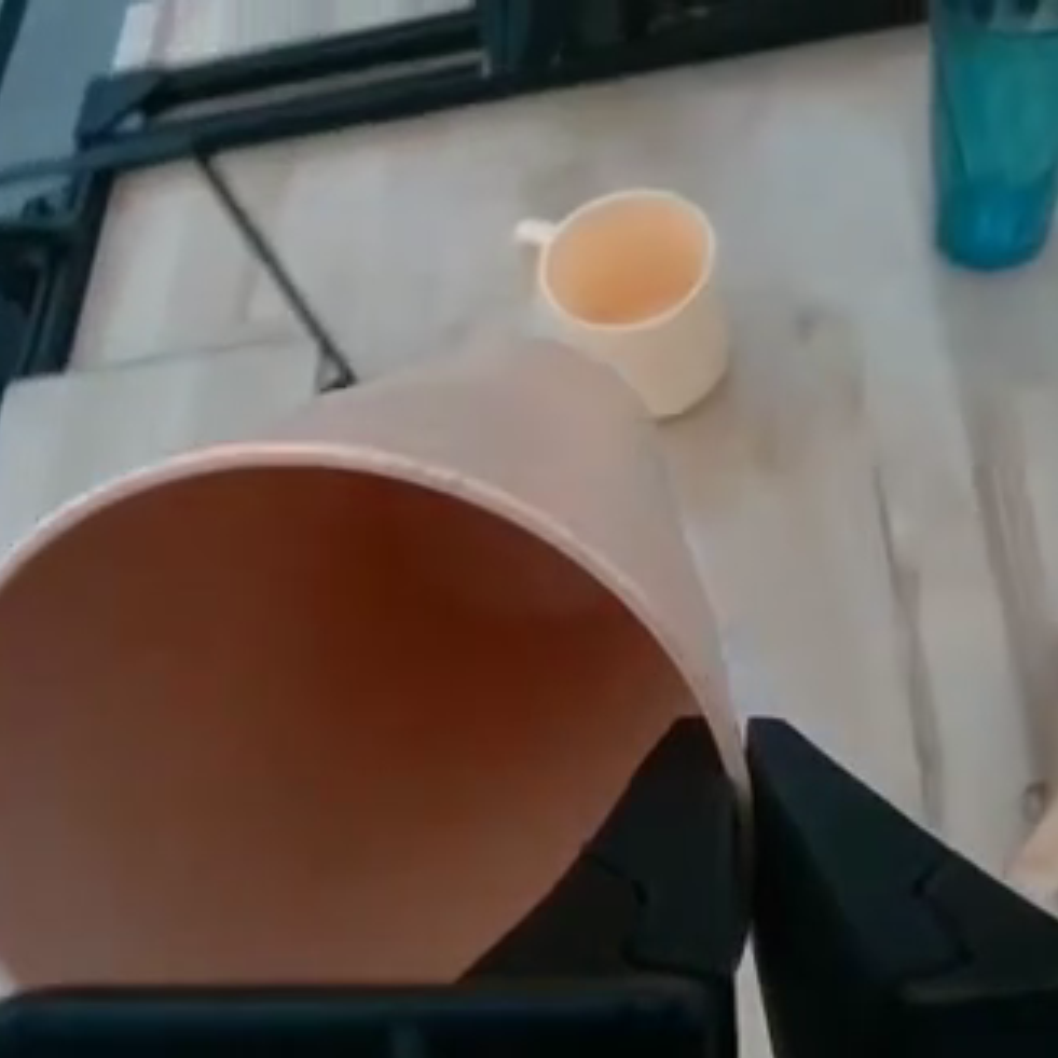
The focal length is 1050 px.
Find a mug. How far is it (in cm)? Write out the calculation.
Location: (626, 257)
Edge pixels: (604, 199), (673, 415)
Apparent size = sqrt((673 - 604)^2 + (415 - 199)^2) = 227 px
Physical size: about 11.2 cm
Distance from the camera = focal length * physical size / apparent size = 1050 * 11.2 / 227 = 51.8 cm
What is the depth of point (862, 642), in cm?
49.2
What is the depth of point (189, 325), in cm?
65.9
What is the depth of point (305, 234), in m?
0.674
